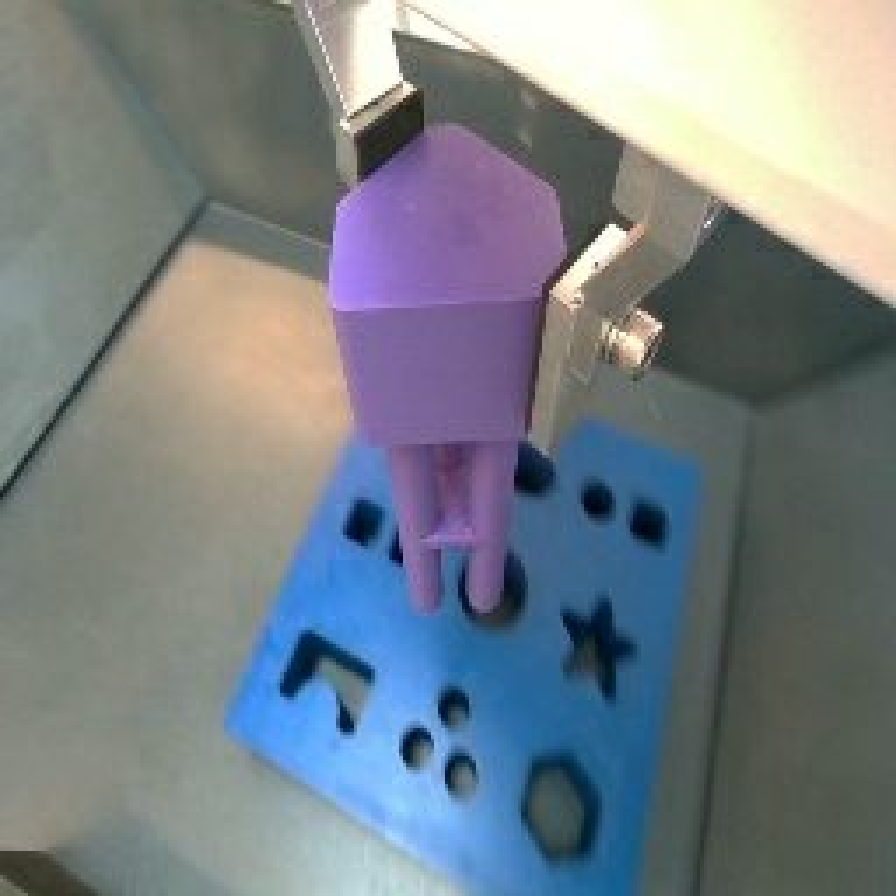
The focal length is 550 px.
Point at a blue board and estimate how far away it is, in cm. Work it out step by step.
Position in the image: (516, 750)
Endpoints: (270, 614), (667, 680)
Size in the image = sqrt((667 - 270)^2 + (680 - 614)^2) = 402 px
Physical size: about 23.5 cm
Depth = focal length * physical size / size in the image = 550 * 23.5 / 402 = 32.2 cm
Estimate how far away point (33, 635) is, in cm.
38.5
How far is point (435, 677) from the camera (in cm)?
31.5
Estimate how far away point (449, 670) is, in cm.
31.6
